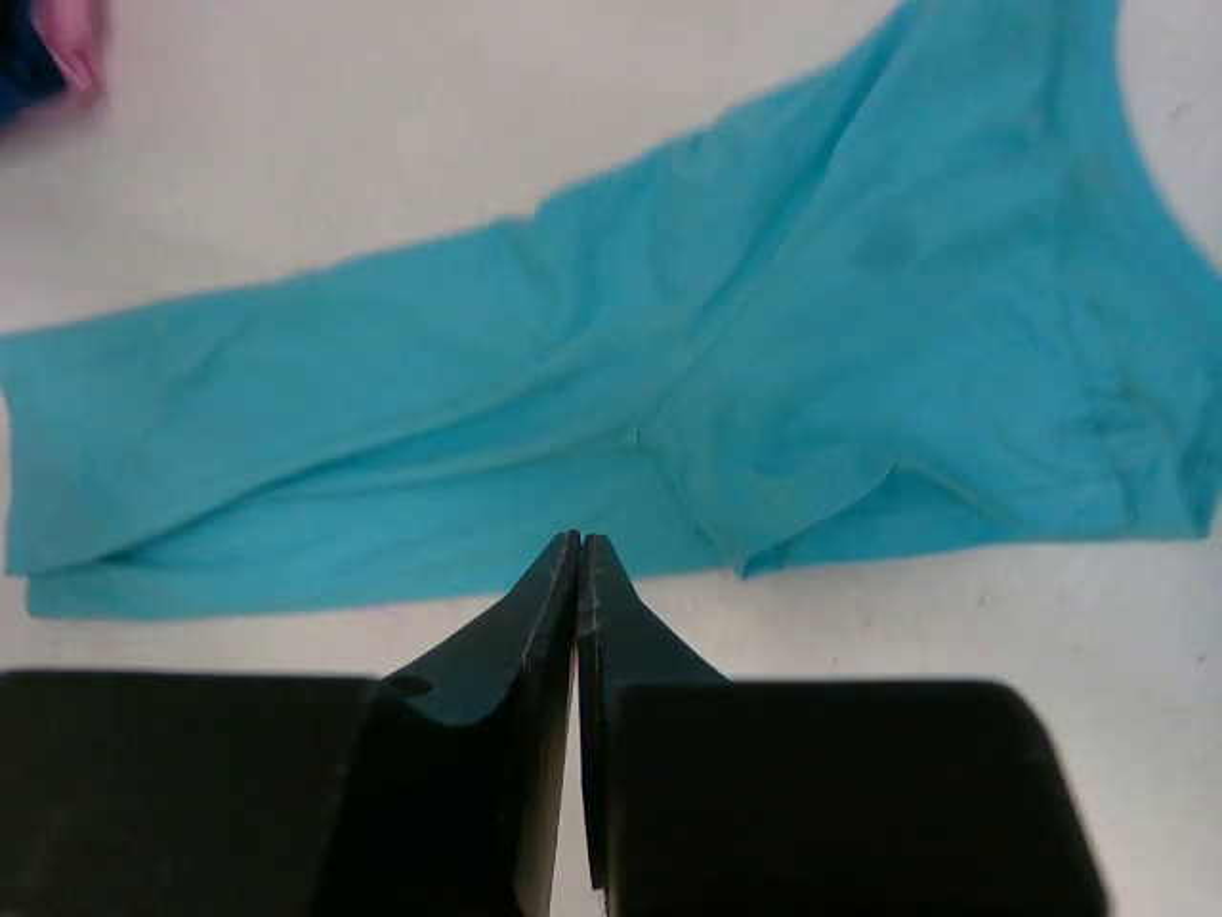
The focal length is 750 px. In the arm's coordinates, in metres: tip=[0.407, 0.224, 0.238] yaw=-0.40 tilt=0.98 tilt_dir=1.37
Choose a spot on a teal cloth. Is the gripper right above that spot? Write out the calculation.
Teal cloth: at (892, 314)
Going straight down, the gripper lands at: (722, 533)
Offset right in the picture ≈ 0.076 m
Offset up in the picture ≈ 0.096 m
Picture right, in the arm's axes = (cos(yaw), sin(yaw)) = (cos(-0.40), sin(-0.40)) = (0.921, -0.389)
Picture up, in the arm's axes = (-sin(yaw), cos(yaw)) = (0.389, 0.921)
Move = offset right × picture right + offset up × picture up = 0.076 × (0.921, -0.389) + 0.096 × (0.389, 0.921) = (0.107, 0.059) m
New position = tip + move = (0.407, 0.224) + (0.107, 0.059) = (0.514, 0.283) m
Distance to move = √(0.107² + 0.059²) = 0.122 m
Lined up (within 0.02 m)? 0.122 ≥ 0.02, so no
